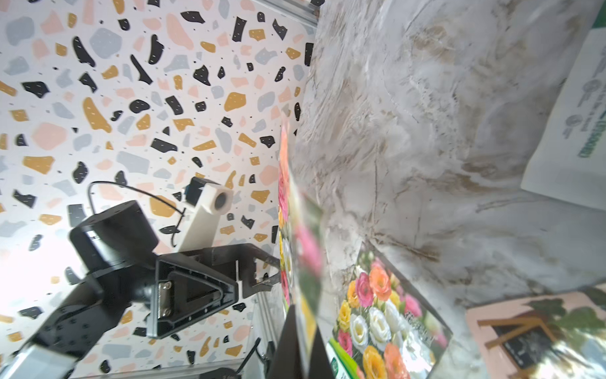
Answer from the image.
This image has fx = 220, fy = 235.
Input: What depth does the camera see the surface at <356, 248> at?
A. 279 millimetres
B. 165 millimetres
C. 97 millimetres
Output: A
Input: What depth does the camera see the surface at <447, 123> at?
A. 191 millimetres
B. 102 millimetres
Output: A
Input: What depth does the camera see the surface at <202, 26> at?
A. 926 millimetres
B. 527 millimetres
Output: B
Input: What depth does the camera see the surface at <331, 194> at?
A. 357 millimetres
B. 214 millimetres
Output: A
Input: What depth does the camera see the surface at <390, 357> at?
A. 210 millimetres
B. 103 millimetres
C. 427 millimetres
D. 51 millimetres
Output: A
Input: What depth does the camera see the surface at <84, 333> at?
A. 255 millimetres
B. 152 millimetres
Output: A
